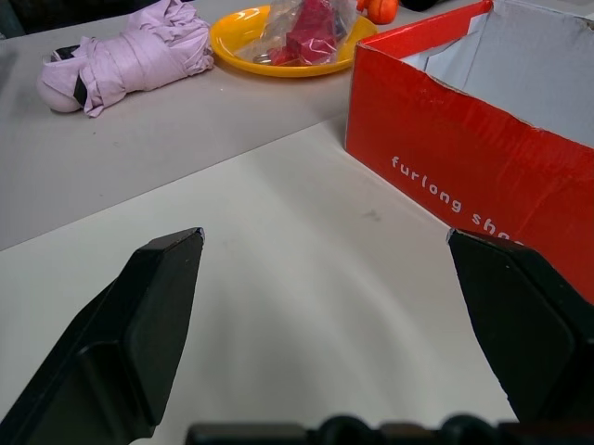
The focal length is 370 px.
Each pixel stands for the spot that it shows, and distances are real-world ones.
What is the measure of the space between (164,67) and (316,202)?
221 millimetres

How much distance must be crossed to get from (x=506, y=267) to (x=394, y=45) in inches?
8.45

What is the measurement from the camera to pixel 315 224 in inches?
9.29

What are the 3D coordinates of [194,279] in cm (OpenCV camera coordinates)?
(-2.7, 1.5, 9.7)

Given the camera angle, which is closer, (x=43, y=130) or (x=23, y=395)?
(x=23, y=395)

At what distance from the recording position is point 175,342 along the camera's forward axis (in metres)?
0.079

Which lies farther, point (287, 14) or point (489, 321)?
point (287, 14)

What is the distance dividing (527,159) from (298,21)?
1.005ft

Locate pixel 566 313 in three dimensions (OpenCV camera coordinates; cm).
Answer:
(4.7, 1.6, 6.2)

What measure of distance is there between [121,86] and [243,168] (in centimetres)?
16.2

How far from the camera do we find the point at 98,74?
319 millimetres

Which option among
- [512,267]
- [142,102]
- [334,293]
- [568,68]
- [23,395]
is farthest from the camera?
[142,102]

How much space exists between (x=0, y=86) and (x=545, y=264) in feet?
1.602

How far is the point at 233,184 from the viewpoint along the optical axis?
264 millimetres

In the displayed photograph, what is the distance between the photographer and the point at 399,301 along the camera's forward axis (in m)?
0.195

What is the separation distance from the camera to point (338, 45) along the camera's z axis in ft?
1.230

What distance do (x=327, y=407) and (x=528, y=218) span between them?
0.437ft

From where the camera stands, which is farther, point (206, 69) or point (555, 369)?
point (206, 69)

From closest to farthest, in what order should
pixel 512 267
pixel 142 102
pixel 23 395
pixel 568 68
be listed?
1. pixel 23 395
2. pixel 512 267
3. pixel 568 68
4. pixel 142 102

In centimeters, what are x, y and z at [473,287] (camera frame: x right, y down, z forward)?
(4.4, 1.6, 9.1)

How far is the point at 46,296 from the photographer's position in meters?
0.201

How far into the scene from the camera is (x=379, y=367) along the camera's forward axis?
17.0 cm

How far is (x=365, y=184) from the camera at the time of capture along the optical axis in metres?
0.262
